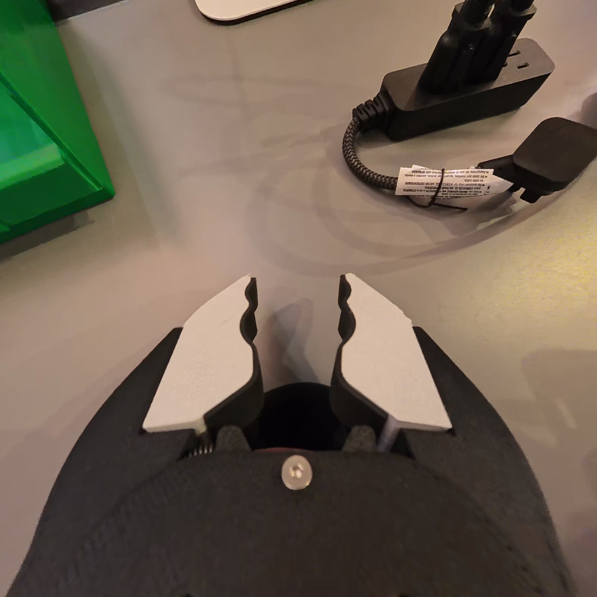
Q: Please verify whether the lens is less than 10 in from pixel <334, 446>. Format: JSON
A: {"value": true}
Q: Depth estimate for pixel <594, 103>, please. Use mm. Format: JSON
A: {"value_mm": 197}
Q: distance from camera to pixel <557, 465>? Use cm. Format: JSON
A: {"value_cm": 13.4}
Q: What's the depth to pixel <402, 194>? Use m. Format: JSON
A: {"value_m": 0.169}
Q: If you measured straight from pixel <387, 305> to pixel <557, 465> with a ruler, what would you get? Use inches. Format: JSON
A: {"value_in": 5.4}
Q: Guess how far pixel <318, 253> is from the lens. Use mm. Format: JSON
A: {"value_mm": 169}
